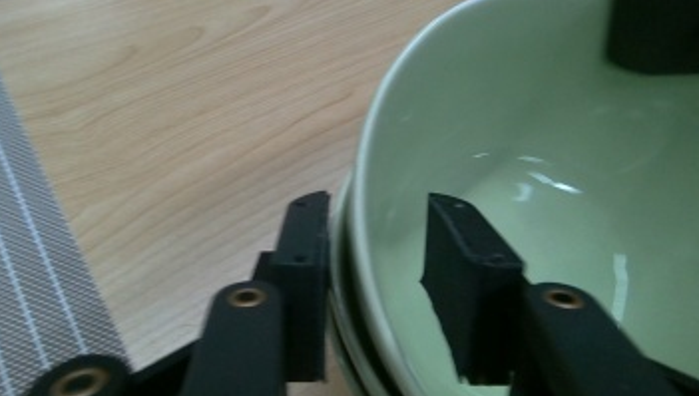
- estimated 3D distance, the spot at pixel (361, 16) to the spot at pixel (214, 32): 101 mm
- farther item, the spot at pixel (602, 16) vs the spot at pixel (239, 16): the spot at pixel (239, 16)
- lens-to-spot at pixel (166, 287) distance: 178 mm
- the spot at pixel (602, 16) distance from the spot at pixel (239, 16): 235 mm
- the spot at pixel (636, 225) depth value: 126 mm
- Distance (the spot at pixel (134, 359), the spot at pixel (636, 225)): 177 mm
